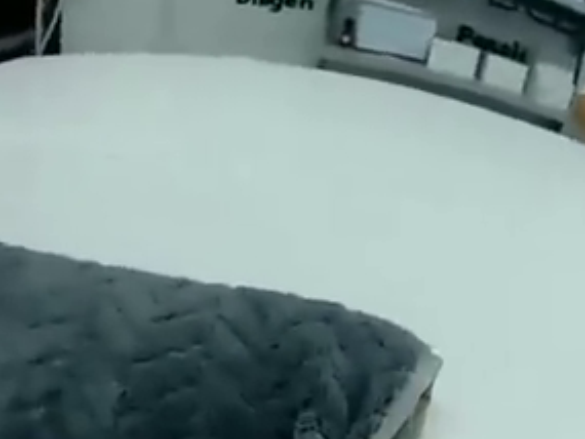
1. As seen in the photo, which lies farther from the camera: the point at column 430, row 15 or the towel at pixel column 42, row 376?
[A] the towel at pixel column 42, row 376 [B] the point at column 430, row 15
B
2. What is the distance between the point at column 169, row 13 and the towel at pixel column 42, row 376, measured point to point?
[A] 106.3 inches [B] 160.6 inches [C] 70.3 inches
A
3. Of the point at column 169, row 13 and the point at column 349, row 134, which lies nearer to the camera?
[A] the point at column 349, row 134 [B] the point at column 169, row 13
A
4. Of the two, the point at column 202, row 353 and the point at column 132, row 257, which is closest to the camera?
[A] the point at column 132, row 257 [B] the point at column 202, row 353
B
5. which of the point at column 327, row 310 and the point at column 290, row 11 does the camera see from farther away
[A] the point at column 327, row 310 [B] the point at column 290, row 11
B
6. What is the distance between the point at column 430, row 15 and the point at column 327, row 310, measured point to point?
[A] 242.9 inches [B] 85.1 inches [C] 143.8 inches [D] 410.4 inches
B
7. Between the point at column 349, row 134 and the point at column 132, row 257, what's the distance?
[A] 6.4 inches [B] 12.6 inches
B
